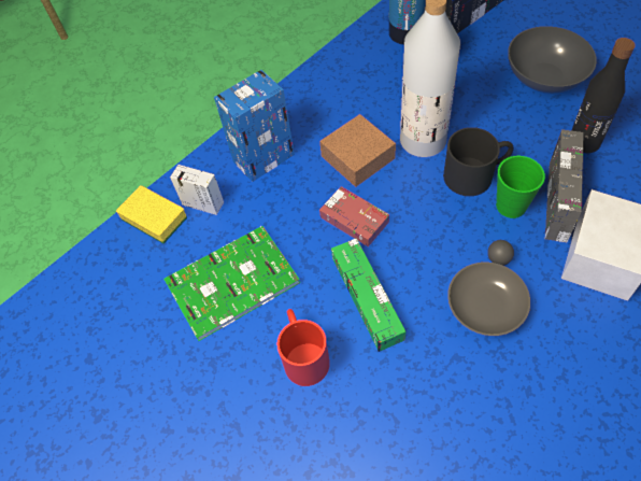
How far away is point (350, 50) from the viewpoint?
52.62 inches

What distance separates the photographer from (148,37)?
7.794ft

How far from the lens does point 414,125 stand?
110.9 centimetres

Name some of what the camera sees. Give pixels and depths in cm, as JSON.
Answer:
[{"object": "cup", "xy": [517, 179], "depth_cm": 108.0}, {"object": "bowl", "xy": [488, 298], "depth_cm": 100.7}, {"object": "box", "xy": [611, 245], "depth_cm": 95.0}]

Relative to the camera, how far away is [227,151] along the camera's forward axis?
1213 mm

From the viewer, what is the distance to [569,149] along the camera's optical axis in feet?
3.42

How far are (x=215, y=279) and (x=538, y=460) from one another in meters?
0.56

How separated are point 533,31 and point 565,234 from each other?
18.52 inches

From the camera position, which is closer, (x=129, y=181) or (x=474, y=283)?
(x=474, y=283)

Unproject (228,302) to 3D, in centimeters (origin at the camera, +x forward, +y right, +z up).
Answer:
(102.8, -14.6, -9.9)

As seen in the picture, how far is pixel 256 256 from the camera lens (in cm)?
106.9

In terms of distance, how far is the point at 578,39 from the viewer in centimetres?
123.9

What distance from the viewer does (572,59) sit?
125.4cm

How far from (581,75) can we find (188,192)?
78.5cm

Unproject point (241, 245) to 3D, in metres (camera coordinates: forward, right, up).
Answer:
(1.083, -0.132, -0.009)

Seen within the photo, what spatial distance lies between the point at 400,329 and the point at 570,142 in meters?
0.43

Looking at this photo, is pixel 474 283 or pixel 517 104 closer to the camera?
pixel 474 283
